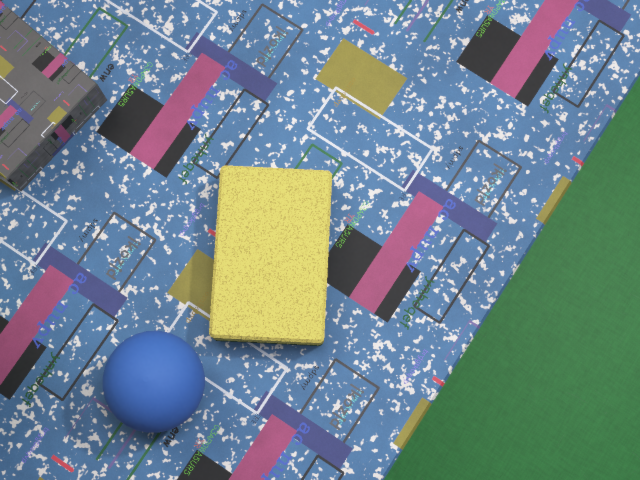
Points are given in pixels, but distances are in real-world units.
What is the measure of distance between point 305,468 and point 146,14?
329 millimetres

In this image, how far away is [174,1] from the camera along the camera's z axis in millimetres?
731

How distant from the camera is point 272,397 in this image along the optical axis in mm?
683

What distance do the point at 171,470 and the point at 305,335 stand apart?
0.124m

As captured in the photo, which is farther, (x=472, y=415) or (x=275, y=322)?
(x=472, y=415)

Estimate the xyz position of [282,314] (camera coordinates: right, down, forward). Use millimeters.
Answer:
(-24, 47, 664)

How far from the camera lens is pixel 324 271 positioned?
0.670 metres

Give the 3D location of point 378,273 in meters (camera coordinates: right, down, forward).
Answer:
(0.039, 0.022, 0.697)

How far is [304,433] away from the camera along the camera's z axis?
67.9cm

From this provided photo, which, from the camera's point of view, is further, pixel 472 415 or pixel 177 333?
pixel 472 415

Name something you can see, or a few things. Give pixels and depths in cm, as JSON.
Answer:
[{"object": "sponge", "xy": [271, 256], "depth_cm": 67.1}]

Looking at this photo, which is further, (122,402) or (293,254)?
(293,254)

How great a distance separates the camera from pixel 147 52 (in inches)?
28.51

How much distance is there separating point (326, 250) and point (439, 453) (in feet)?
2.679

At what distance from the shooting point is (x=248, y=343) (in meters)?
0.689

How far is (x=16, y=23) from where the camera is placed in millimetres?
689

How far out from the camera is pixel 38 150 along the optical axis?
2.234ft

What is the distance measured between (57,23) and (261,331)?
26.3cm
